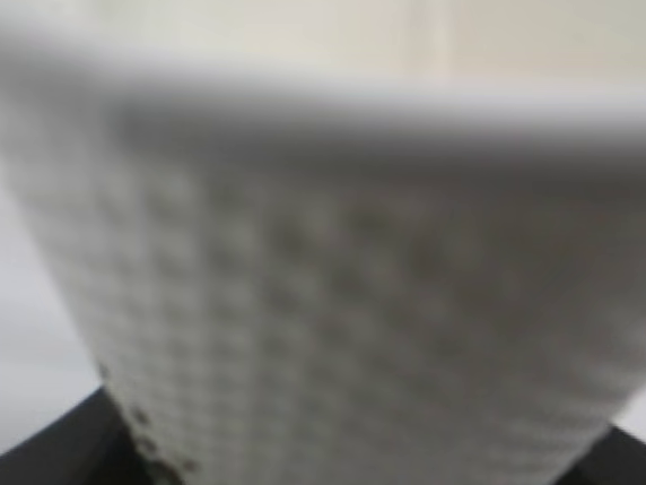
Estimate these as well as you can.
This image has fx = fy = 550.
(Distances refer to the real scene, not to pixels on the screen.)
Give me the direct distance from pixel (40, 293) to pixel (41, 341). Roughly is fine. They're about 0.03 metres apart.
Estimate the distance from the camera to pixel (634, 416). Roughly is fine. Roughly 0.23 metres from the viewpoint.
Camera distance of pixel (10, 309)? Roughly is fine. Estimated at 0.24 metres.
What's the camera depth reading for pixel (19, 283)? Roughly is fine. I'd estimate 0.25 metres.
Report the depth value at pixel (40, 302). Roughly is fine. Somewhere near 0.25 metres.
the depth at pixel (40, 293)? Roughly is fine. Roughly 0.25 metres from the viewpoint.
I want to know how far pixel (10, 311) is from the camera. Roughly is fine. 0.24 metres.
